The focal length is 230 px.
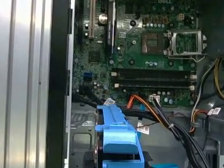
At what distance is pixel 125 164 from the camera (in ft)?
0.37

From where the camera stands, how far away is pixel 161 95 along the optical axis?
0.43m

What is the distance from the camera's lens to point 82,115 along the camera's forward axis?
0.41 meters

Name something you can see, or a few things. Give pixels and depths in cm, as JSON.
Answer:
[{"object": "slatted table", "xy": [4, 78], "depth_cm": 43.6}]

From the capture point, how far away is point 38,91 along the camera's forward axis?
0.44 metres

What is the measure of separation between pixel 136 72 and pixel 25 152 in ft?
0.87

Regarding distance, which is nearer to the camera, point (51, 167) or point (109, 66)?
point (51, 167)

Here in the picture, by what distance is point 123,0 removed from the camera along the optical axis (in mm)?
436

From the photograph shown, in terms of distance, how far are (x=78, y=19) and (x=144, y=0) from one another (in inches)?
5.25

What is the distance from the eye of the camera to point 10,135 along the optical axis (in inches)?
17.20

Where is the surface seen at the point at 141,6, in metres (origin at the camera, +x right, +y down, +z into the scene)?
(0.057, -0.149, 0.438)

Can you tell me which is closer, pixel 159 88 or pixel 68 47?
pixel 68 47

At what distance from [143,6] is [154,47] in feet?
0.27

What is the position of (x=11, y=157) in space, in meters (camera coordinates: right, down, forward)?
(-0.195, 0.142, 0.437)

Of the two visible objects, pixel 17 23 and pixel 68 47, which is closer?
pixel 68 47

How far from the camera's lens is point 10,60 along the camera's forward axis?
1.436 ft

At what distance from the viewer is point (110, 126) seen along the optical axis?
13.2 cm

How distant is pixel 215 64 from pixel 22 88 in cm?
37.2
